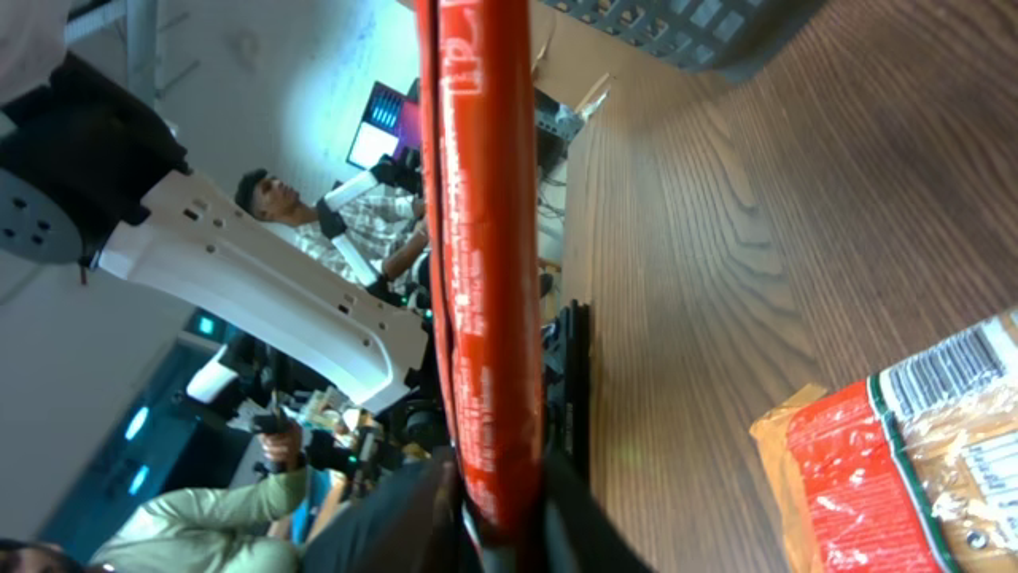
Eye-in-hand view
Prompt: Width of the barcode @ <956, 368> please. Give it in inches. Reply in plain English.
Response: The real-world width of the barcode @ <956, 368> is close to 0.9 inches.

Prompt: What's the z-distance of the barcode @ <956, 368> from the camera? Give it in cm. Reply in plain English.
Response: The camera is separated from the barcode @ <956, 368> by 18.1 centimeters.

